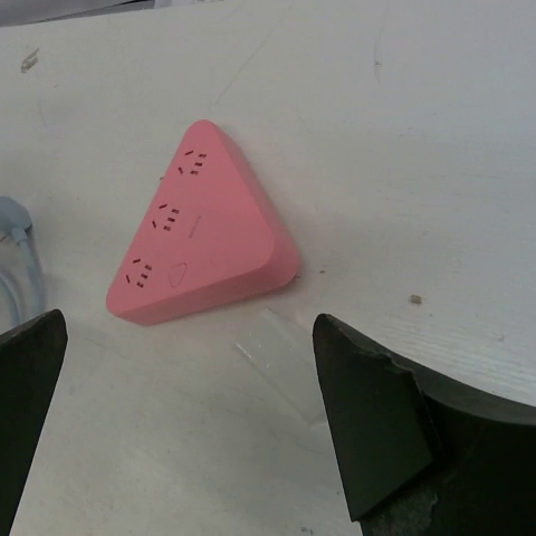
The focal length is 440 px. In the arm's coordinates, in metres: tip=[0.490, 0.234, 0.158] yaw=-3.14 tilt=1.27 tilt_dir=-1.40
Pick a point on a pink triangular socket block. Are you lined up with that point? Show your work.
Pink triangular socket block: pixel (212, 245)
Where the gripper would land if lowered straight down: (297, 369)
Error right in the picture ≈ -0.037 m
Error up in the picture ≈ 0.070 m
Picture right, in the arm's axes = (cos(yaw), sin(yaw)) = (cos(-3.14), sin(-3.14)) = (-1.000, -0.002)
Picture up, in the arm's axes = (-sin(yaw), cos(yaw)) = (0.002, -1.000)
Move = error right × picture right + error up × picture up = -0.037 × (-1.000, -0.002) + 0.070 × (0.002, -1.000) = (0.037, -0.070) m
New position = tip + move = (0.490, 0.234) + (0.037, -0.070) = (0.527, 0.164) m
Length of the move = √(0.037² + (-0.070)²) = 0.079 m
Lined up (within 0.02 m)? 0.079 ≥ 0.02, so no
